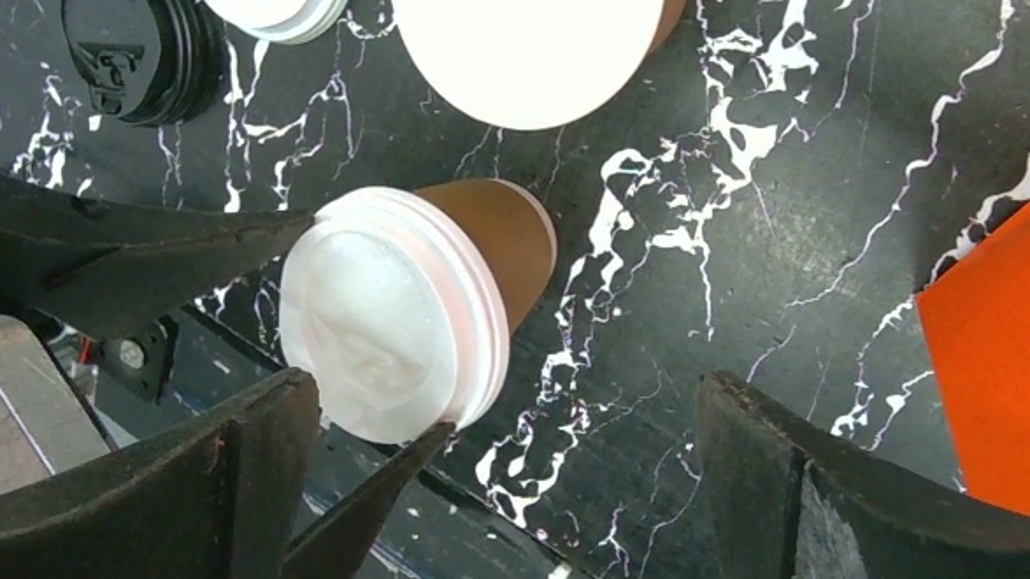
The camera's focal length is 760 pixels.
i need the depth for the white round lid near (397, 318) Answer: 24.6 centimetres
